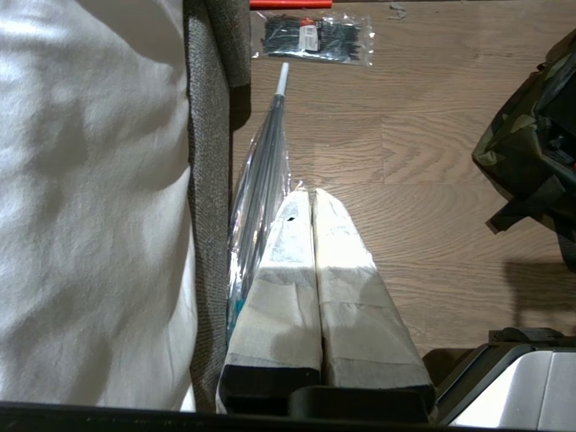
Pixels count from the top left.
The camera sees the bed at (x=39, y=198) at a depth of 14.8 centimetres.
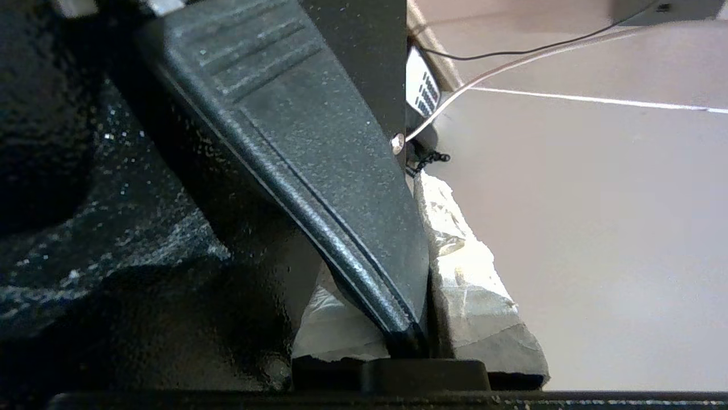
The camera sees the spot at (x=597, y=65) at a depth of 52.8 centimetres.
